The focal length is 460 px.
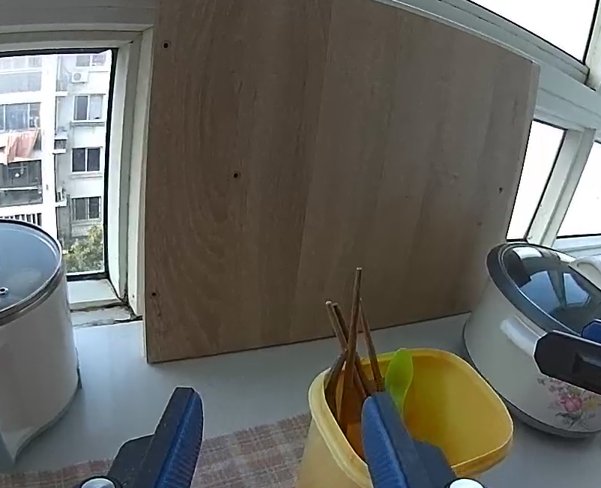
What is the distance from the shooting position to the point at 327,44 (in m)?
0.44

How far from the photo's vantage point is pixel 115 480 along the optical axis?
76mm

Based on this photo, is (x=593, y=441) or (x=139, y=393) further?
(x=593, y=441)

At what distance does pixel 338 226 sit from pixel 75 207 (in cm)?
31.1

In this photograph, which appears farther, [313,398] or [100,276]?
[100,276]

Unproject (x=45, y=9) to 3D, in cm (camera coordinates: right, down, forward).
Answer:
(-22.0, -21.3, 32.4)

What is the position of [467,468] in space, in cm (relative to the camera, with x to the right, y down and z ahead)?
(11.0, 14.2, 25.8)

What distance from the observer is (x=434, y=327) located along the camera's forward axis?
0.66 meters

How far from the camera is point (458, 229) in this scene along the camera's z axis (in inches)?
24.72

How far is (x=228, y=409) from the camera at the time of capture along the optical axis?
1.441ft

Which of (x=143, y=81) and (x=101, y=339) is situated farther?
(x=101, y=339)

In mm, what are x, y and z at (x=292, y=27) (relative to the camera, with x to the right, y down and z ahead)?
(-6, -212, 417)

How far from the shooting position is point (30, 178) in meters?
0.46

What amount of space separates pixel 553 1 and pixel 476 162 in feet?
1.49

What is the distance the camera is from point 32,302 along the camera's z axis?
302 mm

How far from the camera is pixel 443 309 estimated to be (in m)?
0.68

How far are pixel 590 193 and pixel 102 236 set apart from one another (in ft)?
4.02

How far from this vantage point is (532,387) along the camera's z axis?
45.5 cm

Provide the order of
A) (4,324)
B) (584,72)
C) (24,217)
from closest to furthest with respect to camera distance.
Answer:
1. (4,324)
2. (24,217)
3. (584,72)

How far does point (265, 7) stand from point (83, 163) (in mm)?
267

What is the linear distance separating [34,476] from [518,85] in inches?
29.54

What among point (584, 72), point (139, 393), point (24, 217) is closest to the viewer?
point (139, 393)

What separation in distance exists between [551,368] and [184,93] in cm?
36.1
